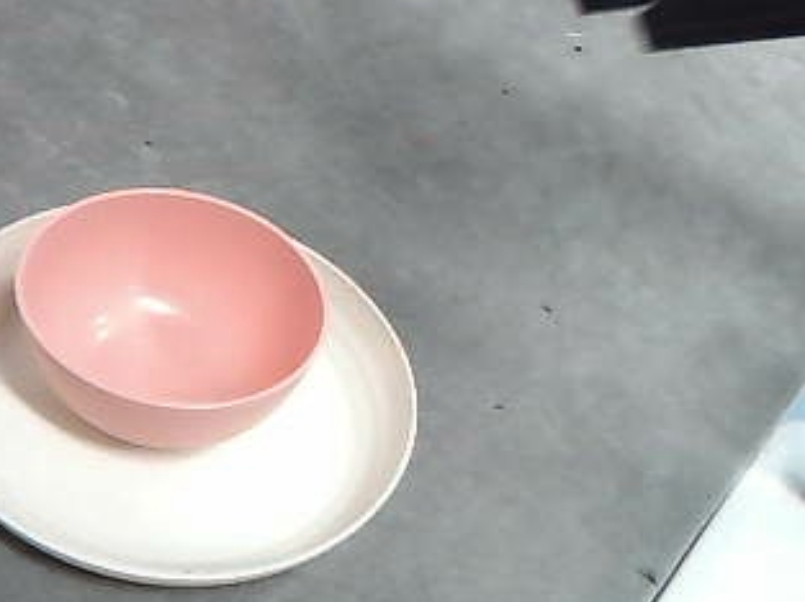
(1) The plate — depth?
Solution: Maybe 46.2 centimeters.
(2) Estimate the bowl's real width, not how big it looks in the image.
Solution: It measures about 11.8 centimeters.
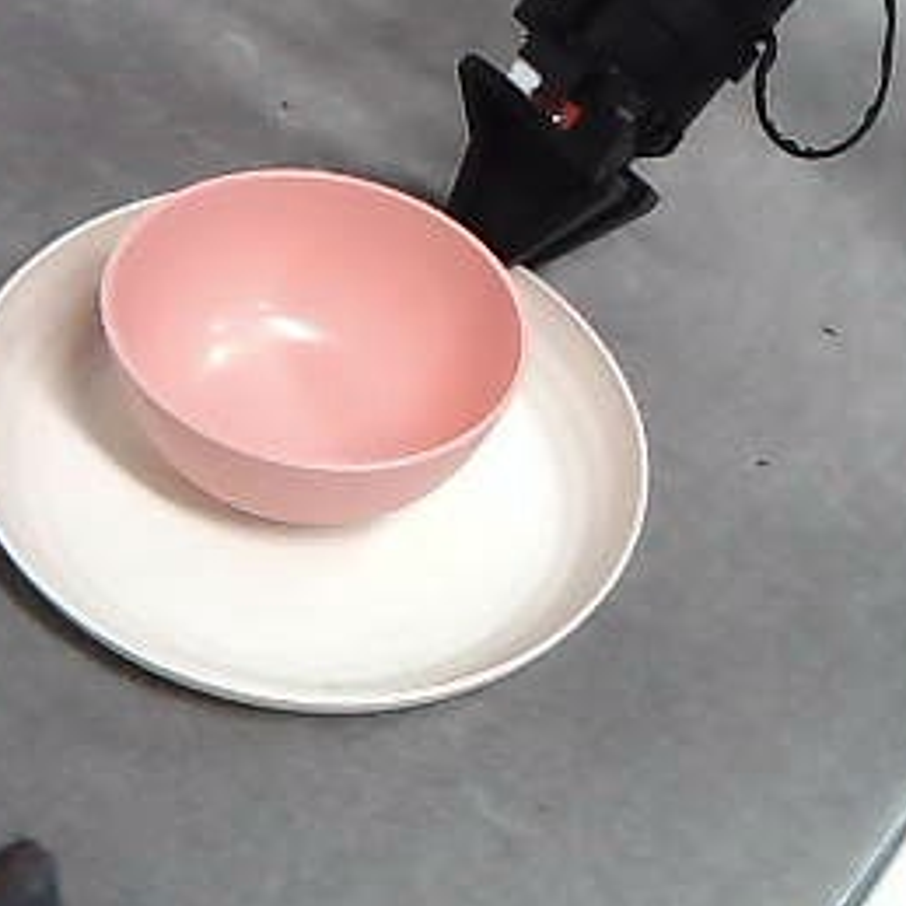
(3) The bowl — depth?
Solution: Maybe 51.3 centimeters.
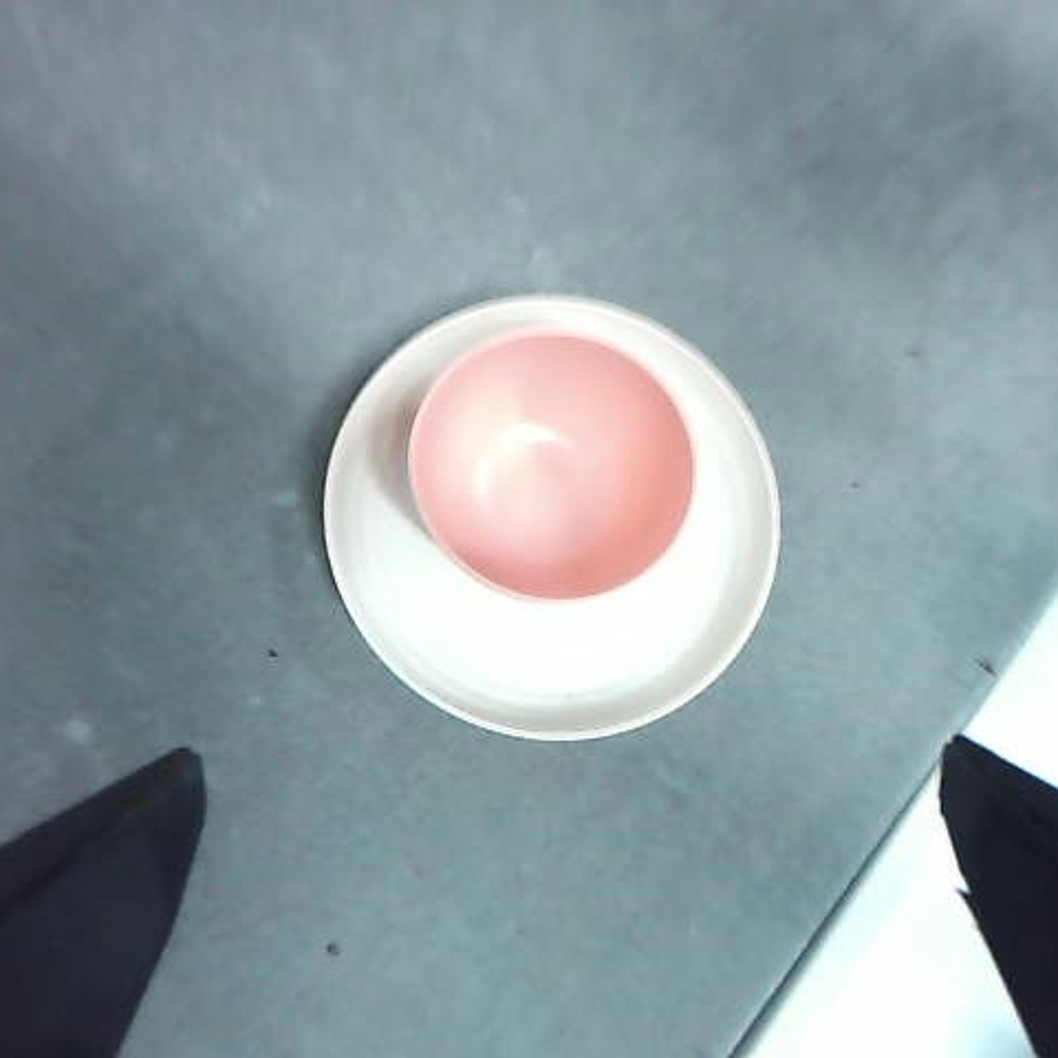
(4) The plate — depth?
Solution: Maybe 44.3 centimeters.
